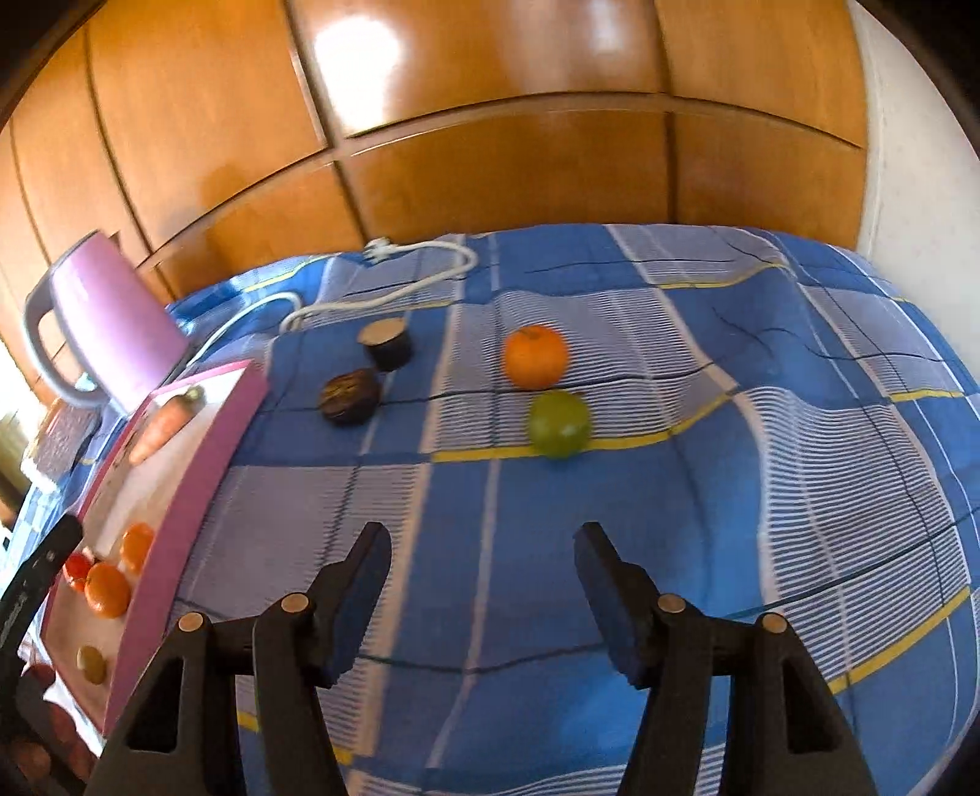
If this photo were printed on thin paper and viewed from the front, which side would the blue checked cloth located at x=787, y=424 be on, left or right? right
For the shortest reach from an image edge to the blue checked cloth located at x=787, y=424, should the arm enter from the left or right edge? right
